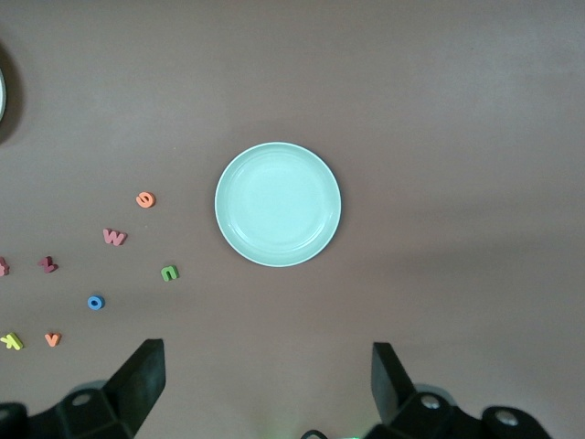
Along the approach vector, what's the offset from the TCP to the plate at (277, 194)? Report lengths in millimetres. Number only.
416

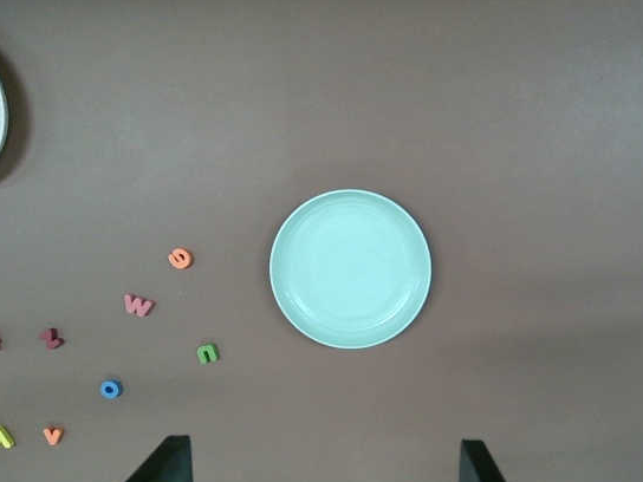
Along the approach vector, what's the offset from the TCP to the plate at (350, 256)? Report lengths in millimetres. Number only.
422

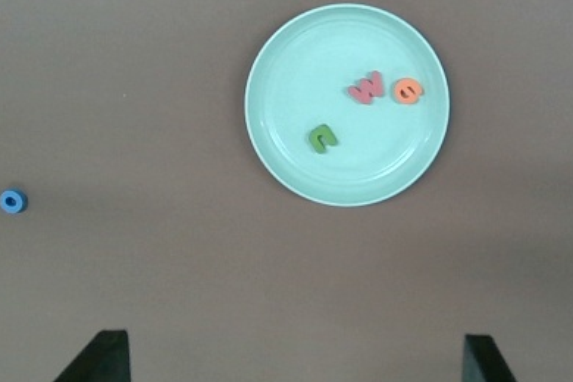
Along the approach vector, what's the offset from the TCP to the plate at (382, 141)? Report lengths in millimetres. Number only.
416

